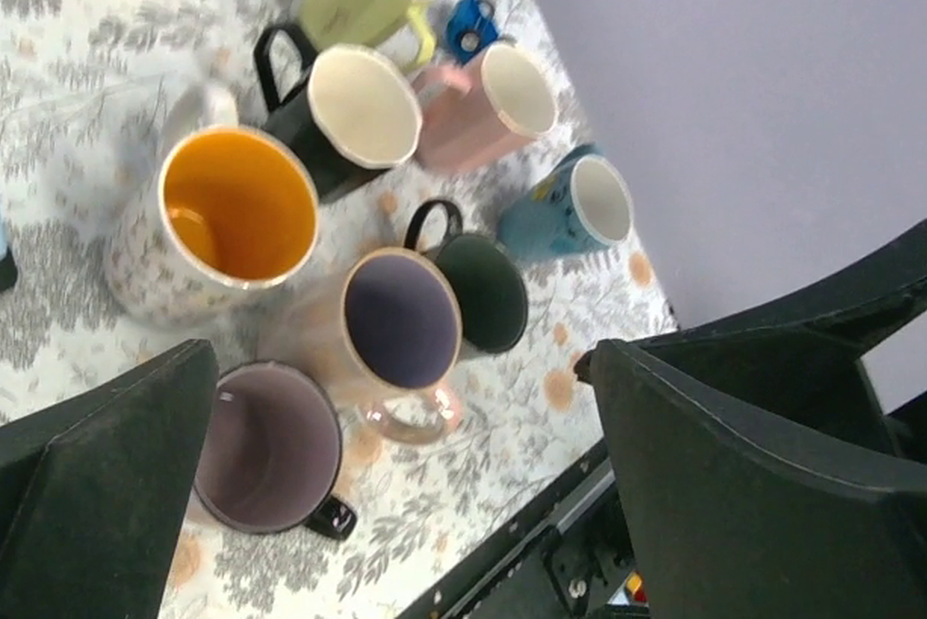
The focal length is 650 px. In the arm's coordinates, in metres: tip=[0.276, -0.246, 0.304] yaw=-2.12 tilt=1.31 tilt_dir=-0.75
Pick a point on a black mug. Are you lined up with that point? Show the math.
Black mug: pixel (478, 270)
Spot straight below the gripper: (100, 443)
Offset right in the image: about 0.236 m
Offset up in the image: about 0.140 m
Image right, in the arm's axes = (cos(yaw), sin(yaw)) = (cos(-2.12), sin(-2.12)) = (-0.522, -0.853)
Image up, in the arm's axes = (-sin(yaw), cos(yaw)) = (0.853, -0.522)
Move = offset right * image right + offset up * image up = 0.236 * (-0.522, -0.853) + 0.140 * (0.853, -0.522) = (-0.004, -0.274) m
Target = tip + move = (0.276, -0.246) + (-0.004, -0.274) = (0.272, -0.520) m
Distance to move = sqrt((-0.004)^2 + (-0.274)^2) = 0.274 m
Lined up (within 0.02 m)? 0.274 >= 0.02, so no
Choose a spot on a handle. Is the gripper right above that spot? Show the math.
Handle: pixel (288, 27)
Spot straight below the gripper: (100, 443)
Offset right in the image: about 0.046 m
Offset up in the image: about 0.247 m
Image right, in the arm's axes = (cos(yaw), sin(yaw)) = (cos(-2.12), sin(-2.12)) = (-0.522, -0.853)
Image up, in the arm's axes = (-sin(yaw), cos(yaw)) = (0.853, -0.522)
Move = offset right * image right + offset up * image up = 0.046 * (-0.522, -0.853) + 0.247 * (0.853, -0.522) = (0.187, -0.168) m
Target = tip + move = (0.276, -0.246) + (0.187, -0.168) = (0.463, -0.414) m
Distance to move = sqrt(0.187^2 + (-0.168)^2) = 0.251 m
Lined up (within 0.02 m)? 0.251 >= 0.02, so no
